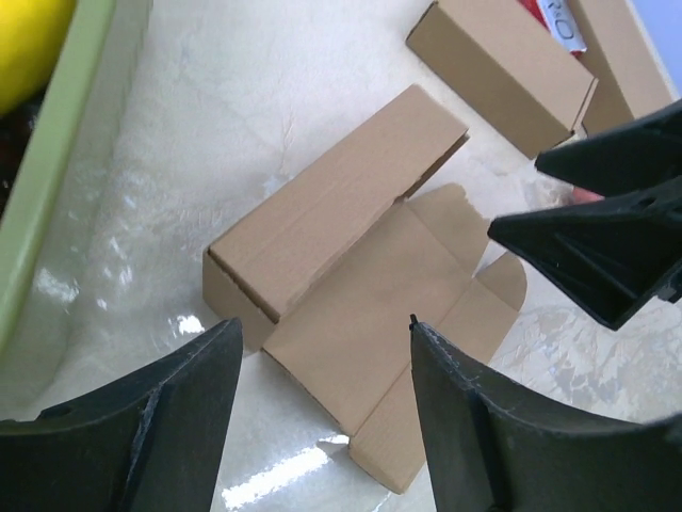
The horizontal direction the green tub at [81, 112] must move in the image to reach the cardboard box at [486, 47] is right.
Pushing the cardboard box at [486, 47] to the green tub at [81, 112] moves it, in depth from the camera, closer
